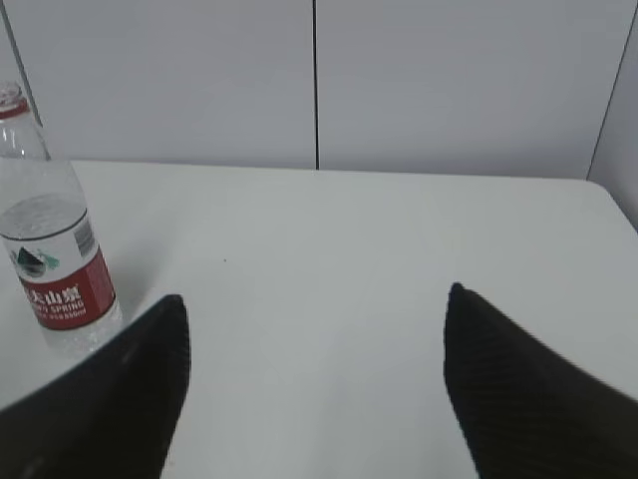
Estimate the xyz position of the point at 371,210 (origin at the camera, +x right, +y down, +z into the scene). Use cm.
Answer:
(6.3, -1.4, 60.9)

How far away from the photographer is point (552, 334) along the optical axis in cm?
42.8

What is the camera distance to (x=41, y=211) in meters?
0.348

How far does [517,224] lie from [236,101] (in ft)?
1.293

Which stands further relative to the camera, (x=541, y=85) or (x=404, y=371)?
(x=541, y=85)

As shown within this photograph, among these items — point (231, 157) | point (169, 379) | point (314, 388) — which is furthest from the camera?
point (231, 157)

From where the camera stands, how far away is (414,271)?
50.4cm

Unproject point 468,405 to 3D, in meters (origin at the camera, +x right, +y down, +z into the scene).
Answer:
(0.032, 0.040, 0.106)

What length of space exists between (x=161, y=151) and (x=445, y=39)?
16.66 inches

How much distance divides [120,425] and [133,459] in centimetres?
1.0

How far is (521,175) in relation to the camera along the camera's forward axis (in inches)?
27.19

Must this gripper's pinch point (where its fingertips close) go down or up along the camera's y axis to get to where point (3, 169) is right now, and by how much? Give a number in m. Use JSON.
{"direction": "up", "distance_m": 0.061}

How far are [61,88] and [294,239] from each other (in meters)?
0.411

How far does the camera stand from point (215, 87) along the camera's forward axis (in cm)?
66.0

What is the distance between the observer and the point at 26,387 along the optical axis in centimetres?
39.3

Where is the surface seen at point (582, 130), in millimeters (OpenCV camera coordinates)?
(341, -119, 644)

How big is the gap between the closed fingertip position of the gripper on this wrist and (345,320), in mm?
333

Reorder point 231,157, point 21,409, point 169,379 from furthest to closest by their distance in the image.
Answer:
point 231,157 > point 169,379 > point 21,409

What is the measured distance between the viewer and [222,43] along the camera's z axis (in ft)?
2.052

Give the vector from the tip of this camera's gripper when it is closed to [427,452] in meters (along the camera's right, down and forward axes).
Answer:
(0.074, 0.133, 0.218)

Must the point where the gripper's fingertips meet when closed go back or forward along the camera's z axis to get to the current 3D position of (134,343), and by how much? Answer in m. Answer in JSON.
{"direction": "back", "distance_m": 0.028}

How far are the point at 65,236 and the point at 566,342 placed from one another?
1.349 ft

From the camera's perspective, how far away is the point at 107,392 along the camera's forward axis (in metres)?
0.079

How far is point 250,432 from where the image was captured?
35.5cm

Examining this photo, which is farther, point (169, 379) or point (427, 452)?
point (427, 452)

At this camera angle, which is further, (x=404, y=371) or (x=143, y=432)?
(x=404, y=371)

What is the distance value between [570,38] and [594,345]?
14.48 inches
